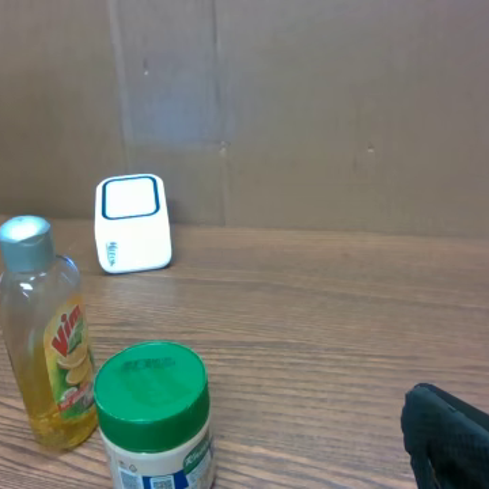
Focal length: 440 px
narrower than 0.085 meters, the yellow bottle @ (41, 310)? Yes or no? Yes.
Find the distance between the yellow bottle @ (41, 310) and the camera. About 0.268 meters.
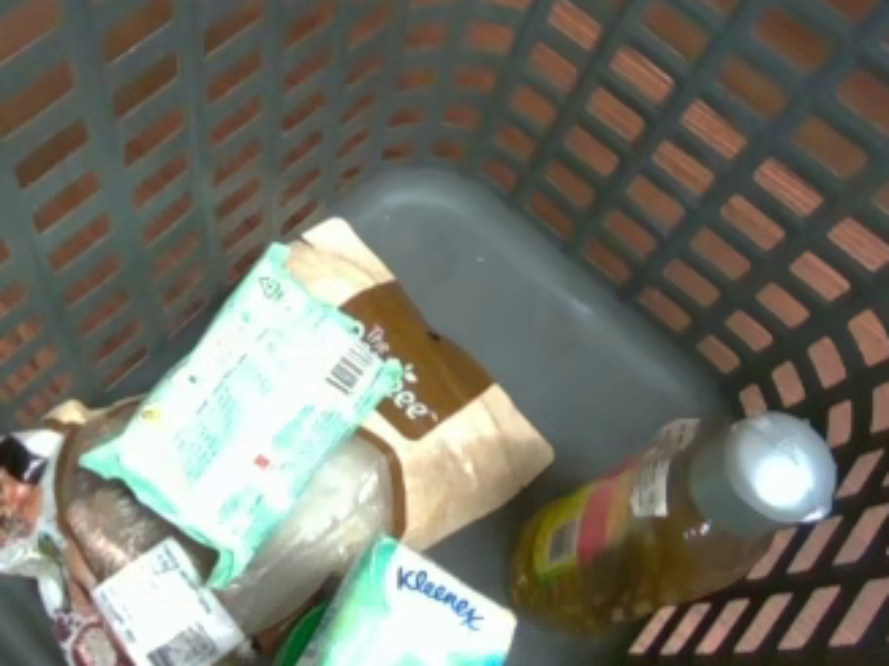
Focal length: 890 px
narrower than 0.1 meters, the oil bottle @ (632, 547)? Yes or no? Yes.
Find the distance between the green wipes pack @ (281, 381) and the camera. About 0.352 meters.
